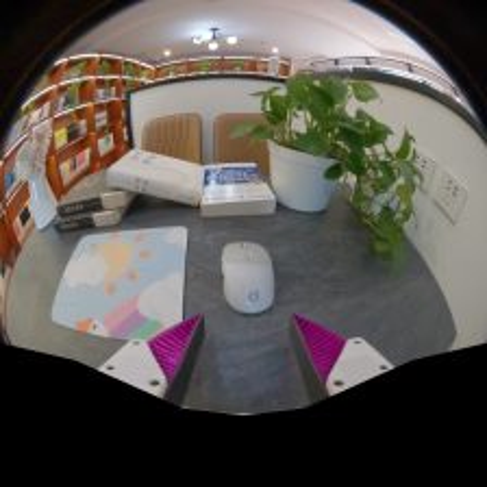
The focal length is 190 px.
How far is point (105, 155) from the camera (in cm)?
192.0
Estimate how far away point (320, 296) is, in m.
0.232
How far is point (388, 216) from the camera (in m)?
0.266
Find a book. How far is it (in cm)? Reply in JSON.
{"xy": [140, 170], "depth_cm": 32.0}
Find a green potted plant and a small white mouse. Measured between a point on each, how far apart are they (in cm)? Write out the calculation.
Green potted plant: at (303, 177), depth ≈ 31.7 cm
Small white mouse: at (246, 270), depth ≈ 21.5 cm
Difference in the image plane ≈ 18.2 cm
Depth difference = 31.7 - 21.5 = 10.2 cm
Straight-line distance = √(difference in the image plane² + depth difference²) = √(18.2² + 10.2²) = 20.9 cm
